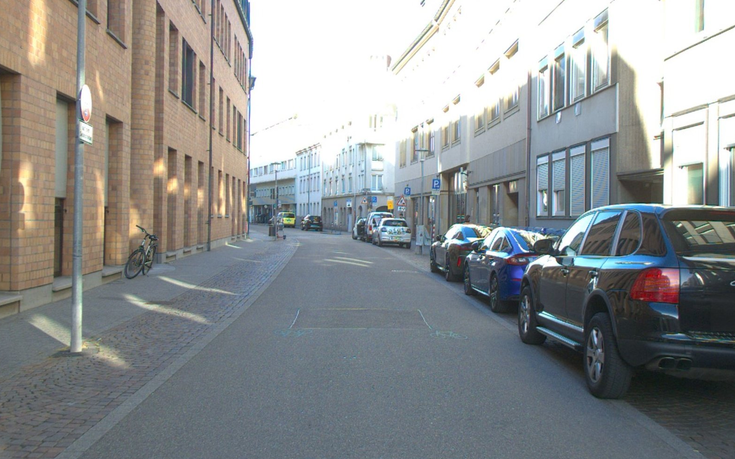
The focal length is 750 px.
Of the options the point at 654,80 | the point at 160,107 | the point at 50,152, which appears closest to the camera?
the point at 50,152

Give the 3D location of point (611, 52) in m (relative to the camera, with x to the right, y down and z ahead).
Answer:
(5.22, -3.62, 16.05)

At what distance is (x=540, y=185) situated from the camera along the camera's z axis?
22.0m

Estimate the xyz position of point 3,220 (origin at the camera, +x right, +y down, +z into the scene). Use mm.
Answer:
(-5469, -129, 11325)

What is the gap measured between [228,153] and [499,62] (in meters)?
16.3

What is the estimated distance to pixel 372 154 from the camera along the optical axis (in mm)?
69322

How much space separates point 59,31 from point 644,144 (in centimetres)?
1134

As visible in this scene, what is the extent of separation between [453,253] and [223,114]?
70.4 ft

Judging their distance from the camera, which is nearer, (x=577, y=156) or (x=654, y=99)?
(x=654, y=99)

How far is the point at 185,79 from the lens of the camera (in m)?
26.1

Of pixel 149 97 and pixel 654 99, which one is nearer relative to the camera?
pixel 654 99

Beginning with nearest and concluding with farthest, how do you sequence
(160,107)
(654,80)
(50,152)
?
(50,152) < (654,80) < (160,107)

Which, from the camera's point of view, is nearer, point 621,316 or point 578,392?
point 621,316

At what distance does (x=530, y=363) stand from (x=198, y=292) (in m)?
9.21

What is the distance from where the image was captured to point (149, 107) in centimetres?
1996

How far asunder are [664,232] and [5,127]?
9519 millimetres

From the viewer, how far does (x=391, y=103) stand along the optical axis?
6958 cm

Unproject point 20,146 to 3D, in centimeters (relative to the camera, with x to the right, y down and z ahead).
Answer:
(-523, -119, 1134)

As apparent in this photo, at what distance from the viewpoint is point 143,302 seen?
13.8 m

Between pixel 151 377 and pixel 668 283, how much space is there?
477 centimetres

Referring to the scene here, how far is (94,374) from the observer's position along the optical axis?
24.3ft

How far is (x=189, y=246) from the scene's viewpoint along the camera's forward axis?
91.2 feet

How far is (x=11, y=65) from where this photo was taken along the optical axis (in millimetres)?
10927
